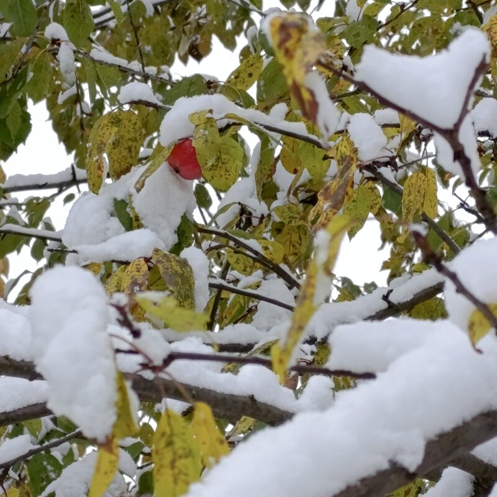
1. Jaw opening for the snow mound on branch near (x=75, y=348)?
Roughly 0.056 m.
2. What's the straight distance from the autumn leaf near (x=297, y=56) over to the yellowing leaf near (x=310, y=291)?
Roughly 0.158 m.
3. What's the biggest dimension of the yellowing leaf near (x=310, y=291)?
Roughly 0.120 m.
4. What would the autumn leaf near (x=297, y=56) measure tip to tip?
Roughly 0.073 m.
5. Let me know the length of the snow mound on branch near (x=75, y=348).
Roughly 0.129 m.
